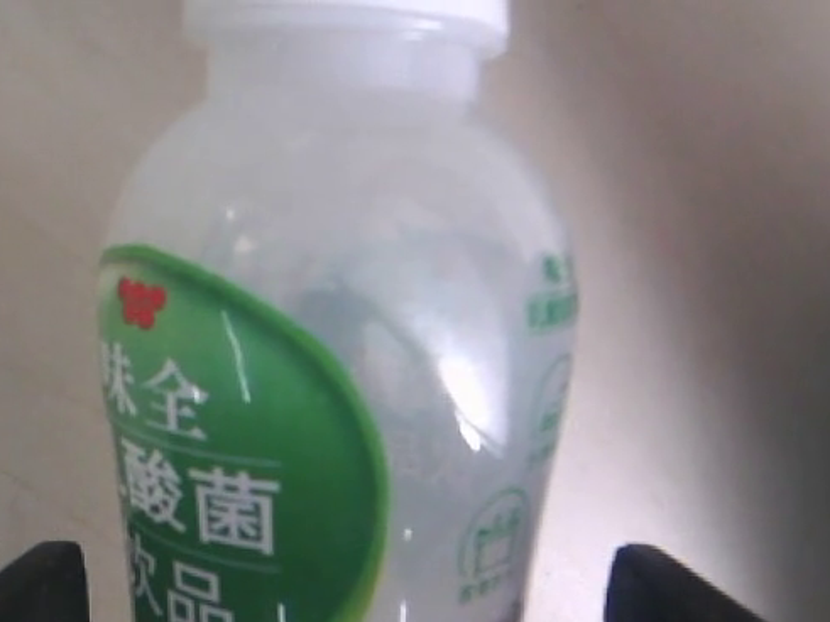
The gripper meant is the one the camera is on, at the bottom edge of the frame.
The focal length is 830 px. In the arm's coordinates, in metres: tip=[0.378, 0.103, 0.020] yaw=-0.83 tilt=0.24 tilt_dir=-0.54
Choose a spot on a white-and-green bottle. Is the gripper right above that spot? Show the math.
White-and-green bottle: pixel (337, 286)
Where the gripper would land: (353, 606)
Error right in the image ≈ -0.009 m
Error up in the image ≈ 0.051 m
Image right, in the arm's axes = (cos(yaw), sin(yaw)) = (cos(-0.83), sin(-0.83)) = (0.675, -0.738)
Image up, in the arm's axes = (-sin(yaw), cos(yaw)) = (0.738, 0.675)
Move = error right × image right + error up × image up = -0.009 × (0.675, -0.738) + 0.051 × (0.738, 0.675) = (0.032, 0.041) m
New position = tip + move = (0.378, 0.103) + (0.032, 0.041) = (0.410, 0.144) m
Distance to move = √(0.032² + 0.041²) = 0.052 m
Lined up (within 0.02 m)? 0.052 ≥ 0.02, so no
